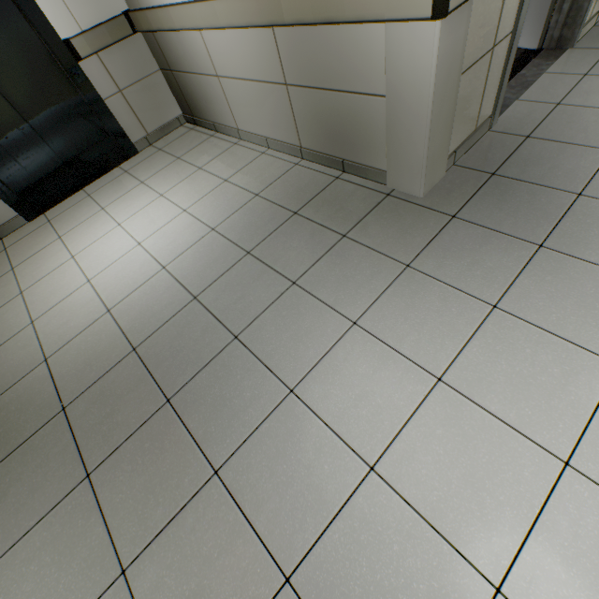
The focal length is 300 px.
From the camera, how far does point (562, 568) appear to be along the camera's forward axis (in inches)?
38.0

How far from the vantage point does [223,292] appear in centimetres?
204

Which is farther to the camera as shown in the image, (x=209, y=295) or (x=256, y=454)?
(x=209, y=295)

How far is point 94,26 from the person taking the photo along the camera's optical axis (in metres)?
3.03

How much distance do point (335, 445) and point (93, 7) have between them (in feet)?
14.8

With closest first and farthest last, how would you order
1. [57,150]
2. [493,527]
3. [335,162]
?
[493,527] < [335,162] < [57,150]

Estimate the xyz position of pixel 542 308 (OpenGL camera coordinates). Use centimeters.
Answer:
(119, -4, -146)

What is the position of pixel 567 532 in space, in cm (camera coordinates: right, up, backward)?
(90, -78, -101)

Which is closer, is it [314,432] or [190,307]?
[314,432]

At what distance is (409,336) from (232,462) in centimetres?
106

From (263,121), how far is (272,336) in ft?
7.27

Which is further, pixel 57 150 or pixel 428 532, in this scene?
pixel 57 150

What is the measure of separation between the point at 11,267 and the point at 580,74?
5437 millimetres

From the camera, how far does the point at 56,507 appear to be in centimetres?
147

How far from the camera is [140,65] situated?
11.4ft

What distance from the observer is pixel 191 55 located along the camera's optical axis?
295 cm

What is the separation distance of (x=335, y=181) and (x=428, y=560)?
238 centimetres

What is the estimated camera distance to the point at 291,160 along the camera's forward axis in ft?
9.30

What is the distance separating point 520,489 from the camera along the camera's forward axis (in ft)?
3.60

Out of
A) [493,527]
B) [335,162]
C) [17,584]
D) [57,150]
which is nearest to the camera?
[493,527]

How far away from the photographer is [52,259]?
9.29ft

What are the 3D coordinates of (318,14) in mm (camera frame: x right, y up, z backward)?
(109, 1625, -1708)

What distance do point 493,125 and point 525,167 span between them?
58 cm
